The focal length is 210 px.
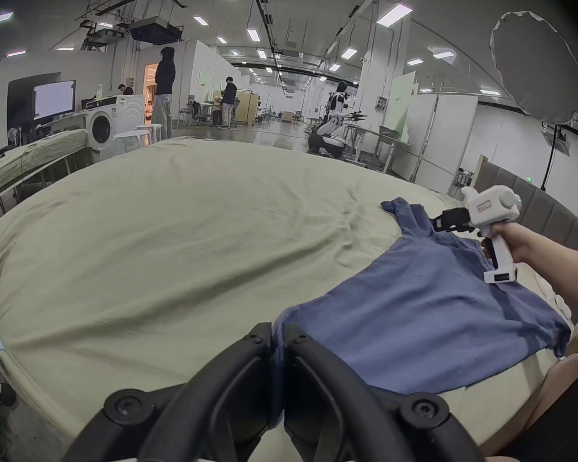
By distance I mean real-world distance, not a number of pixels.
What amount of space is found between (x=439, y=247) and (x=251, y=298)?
1.165 ft

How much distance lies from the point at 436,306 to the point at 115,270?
0.370m

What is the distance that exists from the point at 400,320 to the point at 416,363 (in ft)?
0.155

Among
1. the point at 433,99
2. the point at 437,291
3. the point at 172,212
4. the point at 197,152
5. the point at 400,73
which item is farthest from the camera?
the point at 400,73

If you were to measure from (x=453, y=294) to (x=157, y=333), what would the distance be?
1.090ft

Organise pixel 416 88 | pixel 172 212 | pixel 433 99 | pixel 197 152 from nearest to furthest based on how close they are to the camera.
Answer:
pixel 172 212, pixel 197 152, pixel 433 99, pixel 416 88

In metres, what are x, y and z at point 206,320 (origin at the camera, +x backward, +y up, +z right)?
(-0.161, -0.079, -0.073)

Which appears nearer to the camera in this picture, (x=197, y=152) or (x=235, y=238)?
(x=235, y=238)

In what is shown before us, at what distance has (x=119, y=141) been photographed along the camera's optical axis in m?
1.185

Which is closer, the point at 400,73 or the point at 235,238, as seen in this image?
the point at 235,238

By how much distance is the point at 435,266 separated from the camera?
0.870 feet

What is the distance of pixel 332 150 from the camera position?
3779 millimetres

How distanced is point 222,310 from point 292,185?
391 millimetres

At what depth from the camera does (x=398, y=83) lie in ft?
10.501

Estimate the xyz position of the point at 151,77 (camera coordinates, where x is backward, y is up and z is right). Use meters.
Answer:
(-4.776, 5.467, -4.699)

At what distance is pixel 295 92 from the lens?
6.517 metres

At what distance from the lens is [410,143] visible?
132.61 inches

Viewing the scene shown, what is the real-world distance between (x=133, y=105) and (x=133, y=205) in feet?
8.313

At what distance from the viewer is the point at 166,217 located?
287mm

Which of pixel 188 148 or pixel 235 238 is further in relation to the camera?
pixel 188 148

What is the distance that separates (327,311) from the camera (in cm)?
18.3

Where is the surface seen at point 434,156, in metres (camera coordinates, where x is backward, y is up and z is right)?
(-2.670, 1.221, 2.363)

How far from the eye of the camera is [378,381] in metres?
0.120
